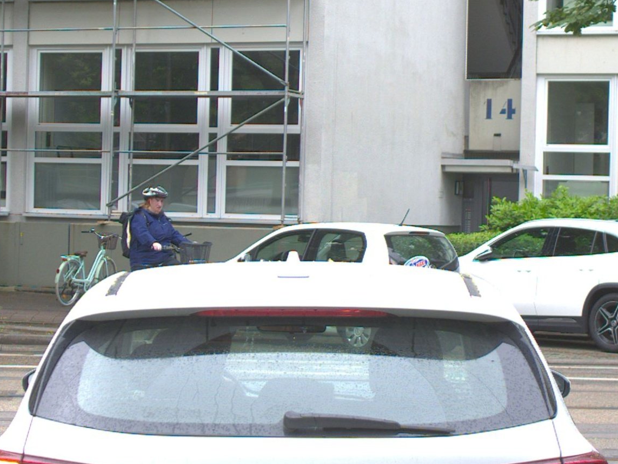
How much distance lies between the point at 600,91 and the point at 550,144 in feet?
13.6

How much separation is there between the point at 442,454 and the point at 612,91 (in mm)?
37020

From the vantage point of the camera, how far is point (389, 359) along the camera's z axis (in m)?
4.57

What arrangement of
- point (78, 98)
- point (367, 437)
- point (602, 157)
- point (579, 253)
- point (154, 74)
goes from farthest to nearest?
point (602, 157)
point (154, 74)
point (78, 98)
point (579, 253)
point (367, 437)

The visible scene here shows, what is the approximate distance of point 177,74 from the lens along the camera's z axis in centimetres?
3685

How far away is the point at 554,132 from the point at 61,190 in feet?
32.3

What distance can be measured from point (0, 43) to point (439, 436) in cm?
2880

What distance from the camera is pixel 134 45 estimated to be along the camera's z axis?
103 feet

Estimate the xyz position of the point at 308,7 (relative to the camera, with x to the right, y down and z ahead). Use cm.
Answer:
(-1, -362, 3013)

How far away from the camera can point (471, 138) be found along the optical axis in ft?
121

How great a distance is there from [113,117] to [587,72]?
910 centimetres

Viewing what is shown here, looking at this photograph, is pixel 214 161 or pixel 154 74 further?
pixel 154 74

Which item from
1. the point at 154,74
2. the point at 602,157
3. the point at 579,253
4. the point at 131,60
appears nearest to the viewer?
the point at 579,253

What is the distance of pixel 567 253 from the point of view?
22.9 metres

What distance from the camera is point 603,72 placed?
35.5 meters

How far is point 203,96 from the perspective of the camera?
1211 inches

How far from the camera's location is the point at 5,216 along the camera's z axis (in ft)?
106

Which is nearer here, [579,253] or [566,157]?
[579,253]

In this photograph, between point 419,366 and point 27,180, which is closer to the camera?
point 419,366

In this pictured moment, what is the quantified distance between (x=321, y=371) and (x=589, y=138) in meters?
35.0

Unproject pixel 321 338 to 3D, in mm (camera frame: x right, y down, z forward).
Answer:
(31, 257, 4545)

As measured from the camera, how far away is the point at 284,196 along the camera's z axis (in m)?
30.6

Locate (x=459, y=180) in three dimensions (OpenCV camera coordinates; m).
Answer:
(2.93, -0.99, 36.13)
